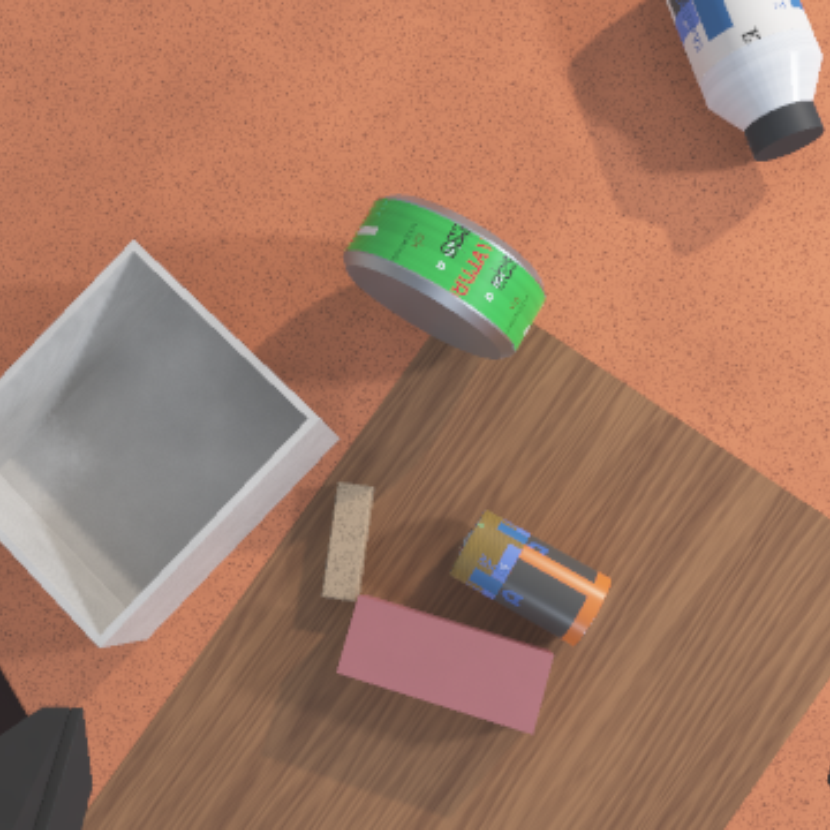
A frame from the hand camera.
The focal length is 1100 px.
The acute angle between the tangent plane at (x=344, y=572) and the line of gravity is 90 deg.
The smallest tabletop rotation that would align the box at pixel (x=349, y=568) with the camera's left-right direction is 82 deg.
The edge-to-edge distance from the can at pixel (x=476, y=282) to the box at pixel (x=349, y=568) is 3 inches.
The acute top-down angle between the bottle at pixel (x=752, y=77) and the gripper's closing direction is 74 deg.
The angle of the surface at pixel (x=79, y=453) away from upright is 90 deg.
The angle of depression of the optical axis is 81 deg.
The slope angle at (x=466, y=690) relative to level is 0 deg.
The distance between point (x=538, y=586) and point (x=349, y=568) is 3 inches.
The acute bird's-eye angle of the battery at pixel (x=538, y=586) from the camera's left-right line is 29 deg.
